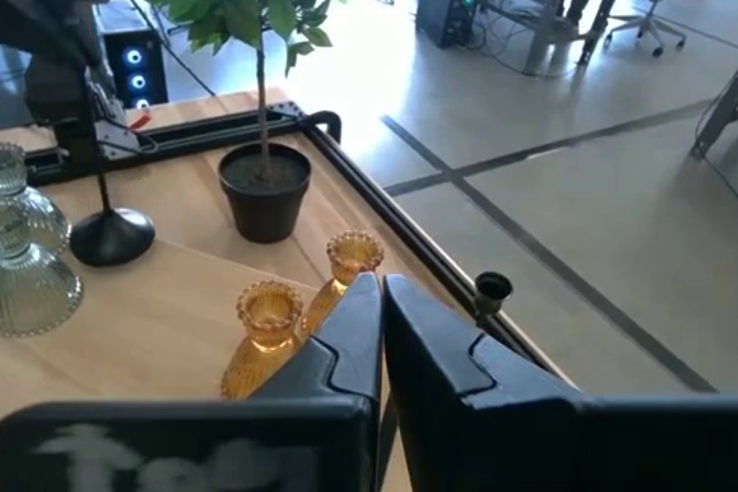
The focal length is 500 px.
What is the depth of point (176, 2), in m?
0.42
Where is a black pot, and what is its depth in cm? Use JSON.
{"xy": [265, 203], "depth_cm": 61.3}
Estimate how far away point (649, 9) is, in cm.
416.6
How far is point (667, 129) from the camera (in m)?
2.95
